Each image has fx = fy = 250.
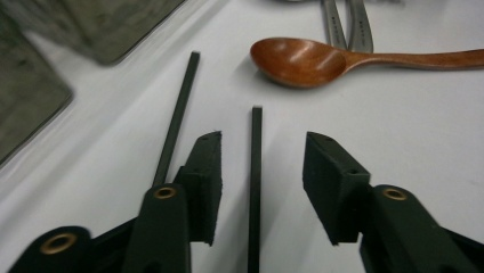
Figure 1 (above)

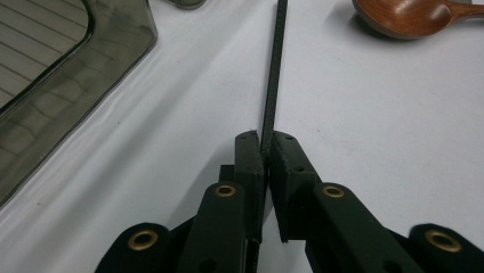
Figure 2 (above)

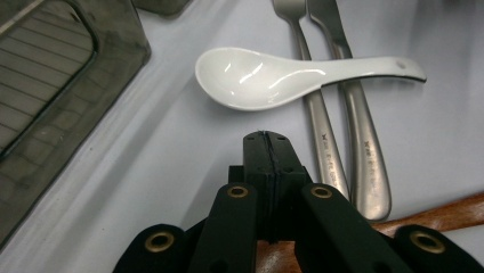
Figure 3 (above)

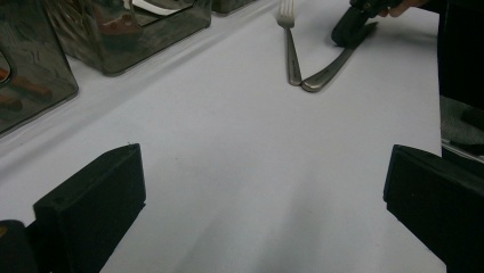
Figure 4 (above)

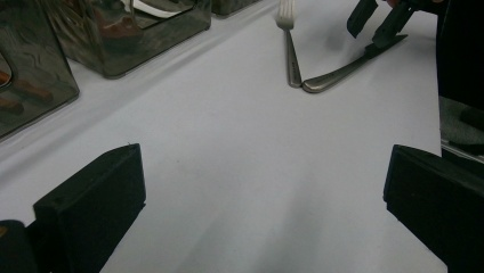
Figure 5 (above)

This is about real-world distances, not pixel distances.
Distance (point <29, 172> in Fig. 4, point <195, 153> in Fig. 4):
9.5 centimeters
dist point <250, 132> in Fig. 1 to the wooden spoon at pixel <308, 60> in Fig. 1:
6.1 centimeters
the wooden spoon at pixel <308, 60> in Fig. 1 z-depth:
16.0 centimeters
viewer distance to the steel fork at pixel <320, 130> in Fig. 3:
13.1 centimeters
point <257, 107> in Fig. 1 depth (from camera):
15.7 centimeters
